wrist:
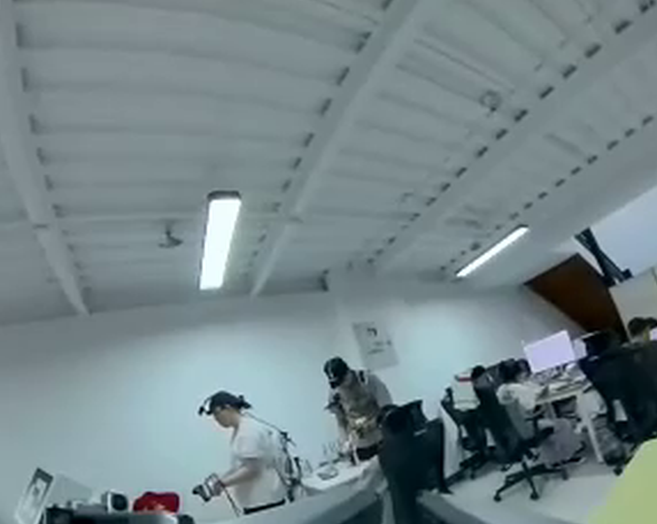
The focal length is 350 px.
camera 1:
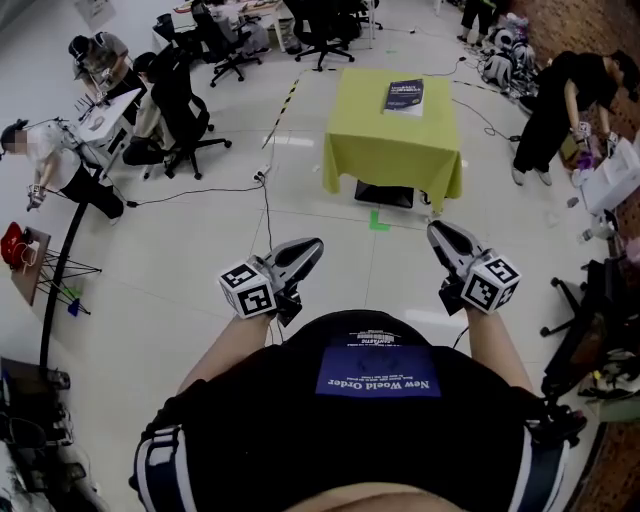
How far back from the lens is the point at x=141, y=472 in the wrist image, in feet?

~8.8 feet

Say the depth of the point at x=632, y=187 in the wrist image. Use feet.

~10.9 feet

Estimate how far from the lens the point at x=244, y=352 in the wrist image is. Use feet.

~11.8 feet

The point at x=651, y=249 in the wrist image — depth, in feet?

~17.1 feet

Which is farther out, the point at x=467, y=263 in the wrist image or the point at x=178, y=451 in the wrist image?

The point at x=467, y=263 in the wrist image

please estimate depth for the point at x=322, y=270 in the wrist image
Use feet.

~14.2 feet

